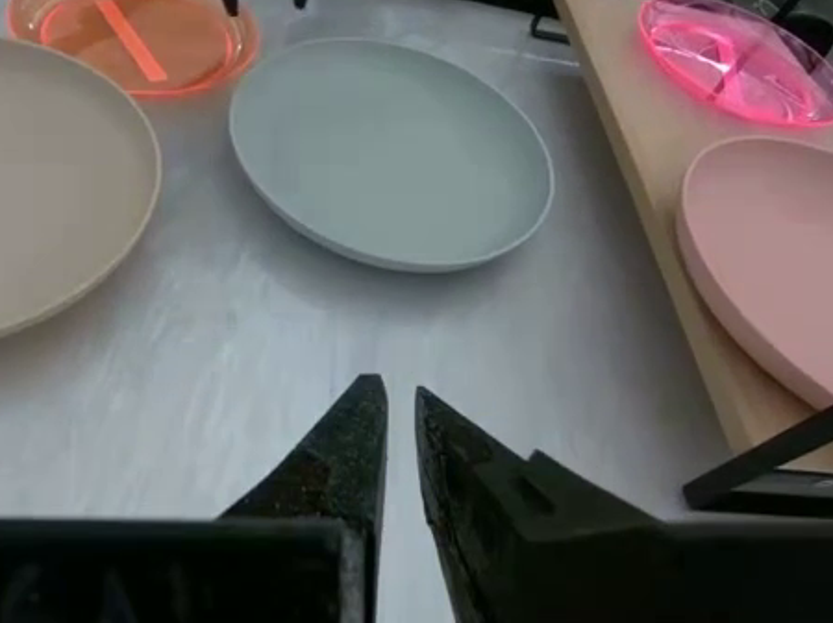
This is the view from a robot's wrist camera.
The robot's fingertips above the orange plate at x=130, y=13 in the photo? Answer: no
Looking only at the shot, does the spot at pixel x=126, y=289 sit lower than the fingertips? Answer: no
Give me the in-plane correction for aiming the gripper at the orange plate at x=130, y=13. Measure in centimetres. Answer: 14.6 left and 9.1 up
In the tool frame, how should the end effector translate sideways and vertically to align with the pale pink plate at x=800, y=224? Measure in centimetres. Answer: 25.1 right and 2.5 down
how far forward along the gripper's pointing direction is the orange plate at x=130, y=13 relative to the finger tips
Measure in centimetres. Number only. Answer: 34.7
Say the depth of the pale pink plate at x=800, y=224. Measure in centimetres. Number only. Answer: 33.3
